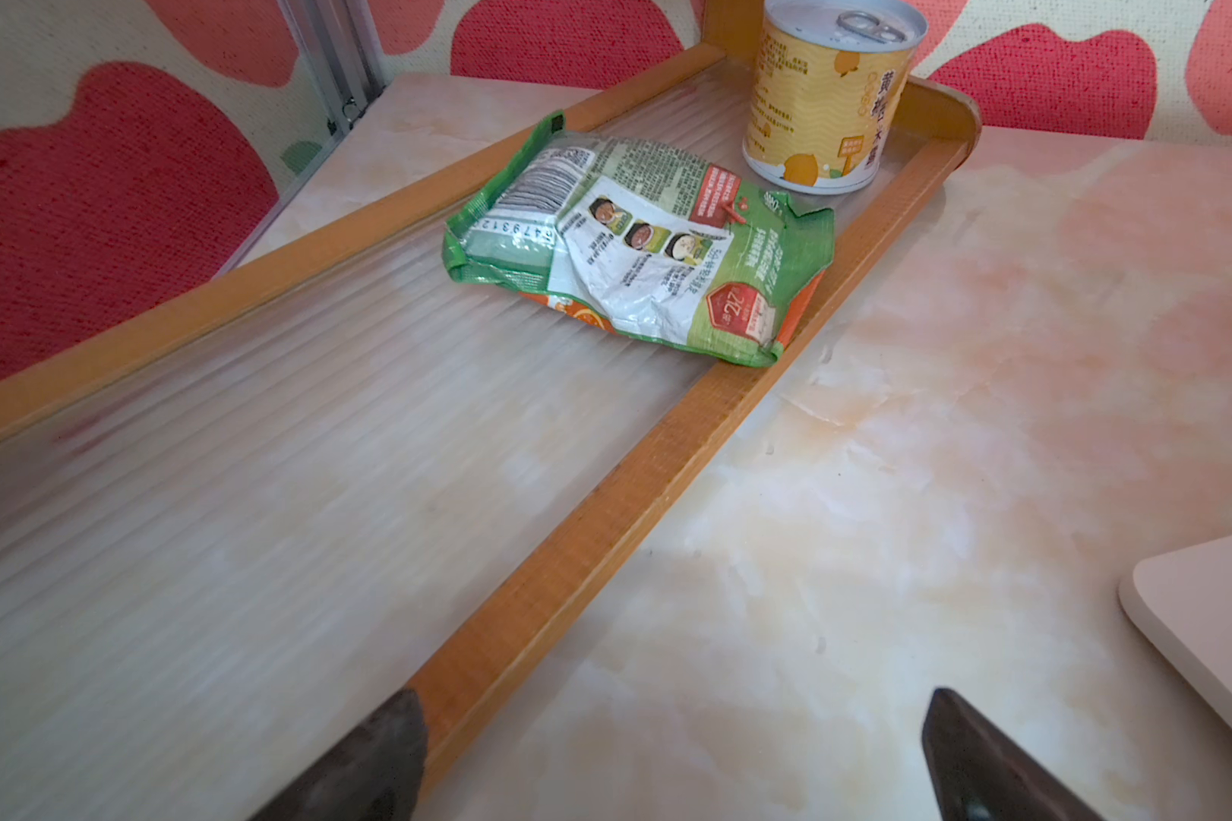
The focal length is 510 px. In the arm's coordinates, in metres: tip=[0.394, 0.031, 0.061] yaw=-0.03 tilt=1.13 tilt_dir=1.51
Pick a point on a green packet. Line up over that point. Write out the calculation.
Green packet: pixel (651, 238)
Where the gripper would land: (666, 754)
Gap right in the picture ≈ -0.010 m
Gap up in the picture ≈ 0.163 m
Picture right, in the arm's axes = (cos(yaw), sin(yaw)) = (cos(-0.03), sin(-0.03)) = (1.000, -0.030)
Picture up, in the arm's axes = (-sin(yaw), cos(yaw)) = (0.030, 1.000)
Move = gap right × picture right + gap up × picture up = -0.010 × (1.000, -0.030) + 0.163 × (0.030, 1.000) = (-0.005, 0.163) m
New position = tip + move = (0.394, 0.031) + (-0.005, 0.163) = (0.389, 0.194) m
Length of the move = √((-0.005)² + 0.163²) = 0.163 m
Already lined up (within 0.02 m)? 0.163 ≥ 0.02, so no
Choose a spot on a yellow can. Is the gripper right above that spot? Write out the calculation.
Yellow can: pixel (824, 89)
Where the gripper would land: (666, 754)
Gap right in the picture ≈ 0.065 m
Gap up in the picture ≈ 0.231 m
Picture right, in the arm's axes = (cos(yaw), sin(yaw)) = (cos(-0.03), sin(-0.03)) = (1.000, -0.030)
Picture up, in the arm's axes = (-sin(yaw), cos(yaw)) = (0.030, 1.000)
Move = gap right × picture right + gap up × picture up = 0.065 × (1.000, -0.030) + 0.231 × (0.030, 1.000) = (0.072, 0.229) m
New position = tip + move = (0.394, 0.031) + (0.072, 0.229) = (0.466, 0.260) m
Length of the move = √(0.072² + 0.229²) = 0.240 m
Lined up (within 0.02 m)? 0.240 ≥ 0.02, so no
